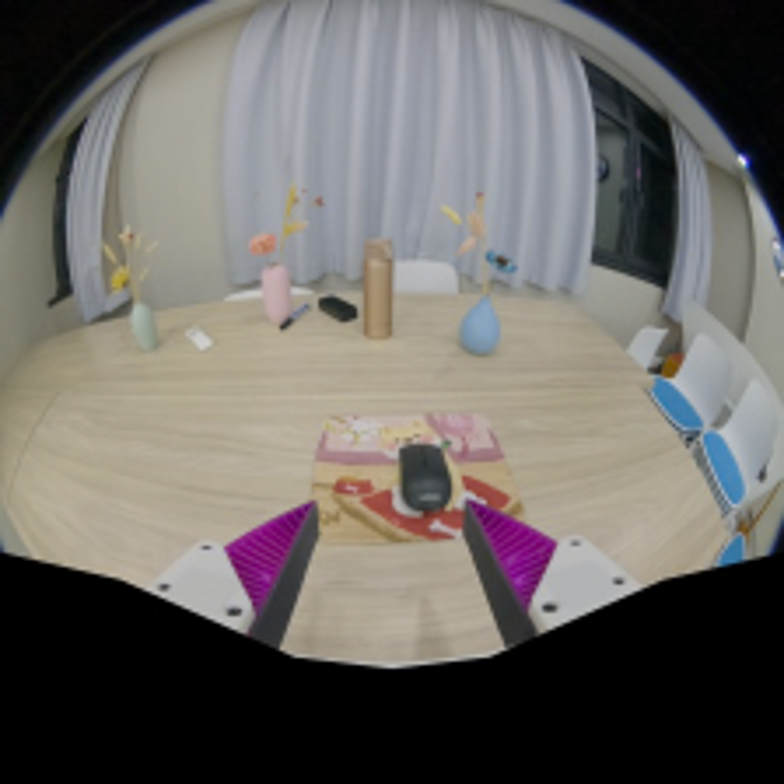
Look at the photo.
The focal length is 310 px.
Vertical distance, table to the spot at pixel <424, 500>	3.0 cm
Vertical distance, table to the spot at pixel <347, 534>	0.0 cm
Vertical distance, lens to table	31.9 cm
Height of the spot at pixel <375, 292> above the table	10.8 cm
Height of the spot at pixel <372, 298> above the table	9.4 cm
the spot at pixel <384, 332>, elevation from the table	1.7 cm
